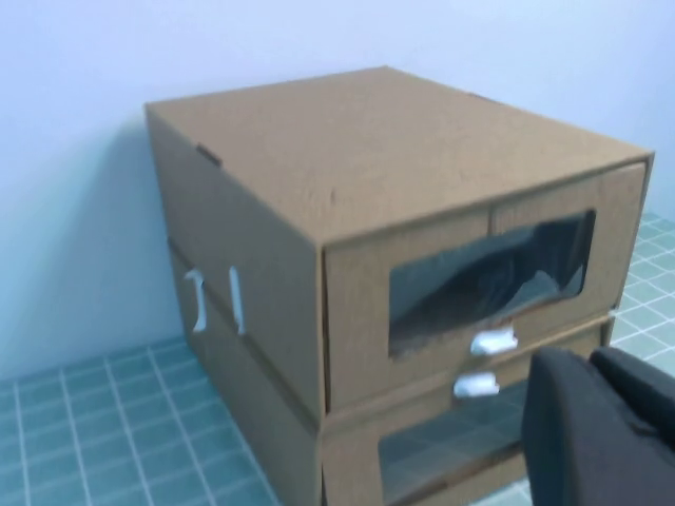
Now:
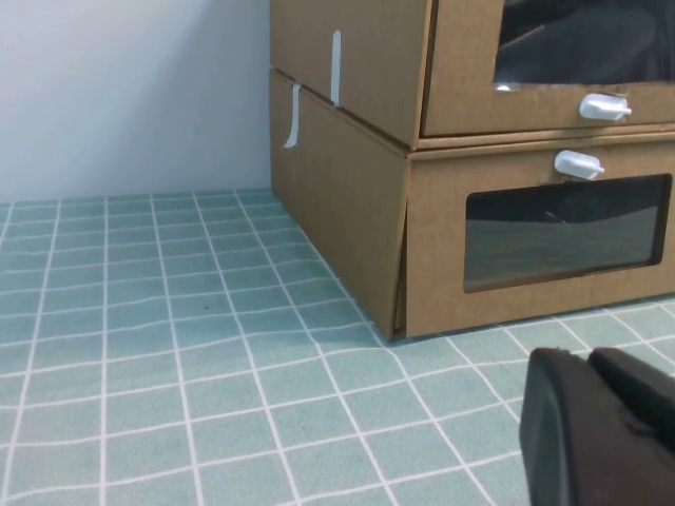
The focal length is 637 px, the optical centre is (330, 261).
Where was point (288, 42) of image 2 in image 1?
[187, 230]
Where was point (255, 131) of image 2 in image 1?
[164, 289]
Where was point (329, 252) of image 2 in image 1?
[252, 446]
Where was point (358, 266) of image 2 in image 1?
[281, 482]
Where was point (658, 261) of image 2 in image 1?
hidden
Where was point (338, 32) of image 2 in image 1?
[234, 270]
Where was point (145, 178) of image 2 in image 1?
[53, 355]
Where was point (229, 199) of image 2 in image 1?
[143, 362]
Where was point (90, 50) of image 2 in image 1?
out of view
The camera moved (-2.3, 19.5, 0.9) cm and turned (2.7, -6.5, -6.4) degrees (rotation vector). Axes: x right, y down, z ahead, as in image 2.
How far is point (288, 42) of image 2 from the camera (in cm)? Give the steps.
Match in image 1: (187, 230)
Lens distortion: small
Corrected for the turn = (187, 230) rotated by (-2.7, 6.5, 6.4) degrees = (264, 249)
Shift in y = 249 - 42 = 207 px
Pixels from centre = 249 - 261 = -12 px
Depth = (focal length · move down - pixels from centre · move ahead) / shift = (637 · 19.5 - (-12) · 0.9) / 207 = (12421.5 - (-10.8)) / 207 = 12432.3 / 207 = 60.1 cm
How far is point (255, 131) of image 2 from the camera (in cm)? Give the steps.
Match in image 1: (164, 289)
Lens distortion: small
Corrected for the turn = (164, 289) rotated by (-2.7, 6.5, 6.4) degrees = (235, 304)
Shift in y = 304 - 131 = 173 px
Pixels from centre = 304 - 261 = 43 px
Depth = (focal length · move down - pixels from centre · move ahead) / shift = (637 · 19.5 - 43 · 0.9) / 173 = (12421.5 - 38.7) / 173 = 12382.8 / 173 = 71.6 cm
